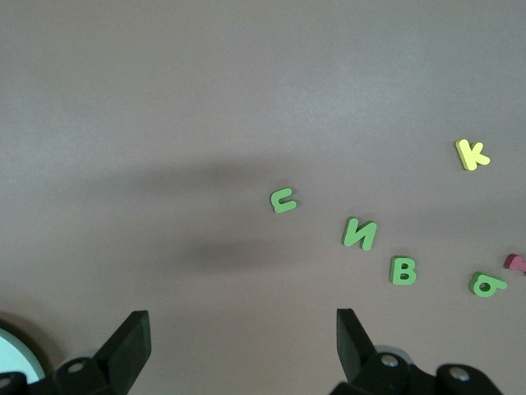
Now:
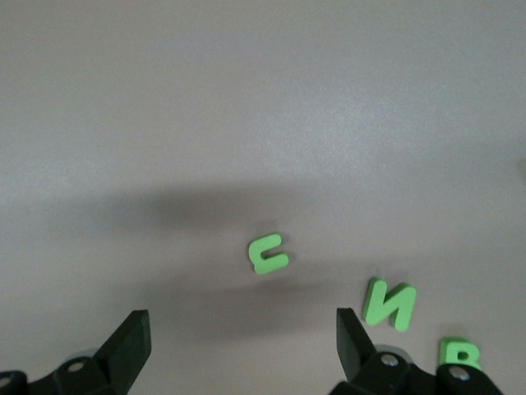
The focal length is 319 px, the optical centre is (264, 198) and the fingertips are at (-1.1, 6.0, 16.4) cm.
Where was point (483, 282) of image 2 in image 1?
[421, 221]
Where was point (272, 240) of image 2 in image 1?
[286, 192]
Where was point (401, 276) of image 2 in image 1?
[368, 216]
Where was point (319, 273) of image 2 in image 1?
[316, 213]
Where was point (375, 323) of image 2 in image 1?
[350, 245]
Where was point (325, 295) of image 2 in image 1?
[319, 227]
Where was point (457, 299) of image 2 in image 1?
[404, 231]
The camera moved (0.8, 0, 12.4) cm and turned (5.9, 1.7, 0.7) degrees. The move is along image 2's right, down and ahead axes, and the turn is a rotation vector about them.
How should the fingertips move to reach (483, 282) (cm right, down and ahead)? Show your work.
Match in image 1: (421, 221)
Lens distortion: small
Without the rotation = (421, 221) rotated by (-5.9, -1.7, -0.7) degrees = (412, 252)
Disparity in x = 412 - 483 = -71 px
Pixels from centre = 412 - 264 = 148 px
Depth = (focal length × move right - pixels from centre × move ahead) / disparity = (319 × 0.8 - 148 × 12.4) / (-71) = (255.2 - 1835.2) / (-71) = -1580 / (-71) = 22.3 cm
Right of the camera ≈ 15.5 cm
Down from the camera ≈ 5.9 cm
Offset = (right, down, depth) - fingertips = (15.5, 5.9, 22.3) - (-1.1, 6.0, 16.4) = (16.6, -0.1, 5.9) cm
Between the fingers? no
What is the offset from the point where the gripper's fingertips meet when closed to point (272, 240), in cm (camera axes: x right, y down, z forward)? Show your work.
Match in image 1: (286, 192)
Lens distortion: small
Without the rotation = (286, 192) rotated by (-5.9, -1.7, -0.7) degrees = (277, 225)
Disparity in y = 225 - 240 = -15 px
Pixels from centre = 225 - 198 = 27 px
Depth = (focal length × move down - pixels from centre × move ahead) / disparity = (319 × 0 - 27 × 12.4) / (-15) = (0 - 334.8) / (-15) = -334.8 / (-15) = 22.3 cm
Right of the camera = (x - centre x) × depth / focal length = (272 - 264) × 22.3 / 319 = 0.6 cm
Down from the camera = (y - centre y) × depth / focal length = (240 - 198) × 22.3 / 319 = 2.9 cm
Offset = (right, down, depth) - fingertips = (0.6, 2.9, 22.3) - (-1.1, 6.0, 16.4) = (1.7, -3.1, 5.9) cm
Between the fingers? no
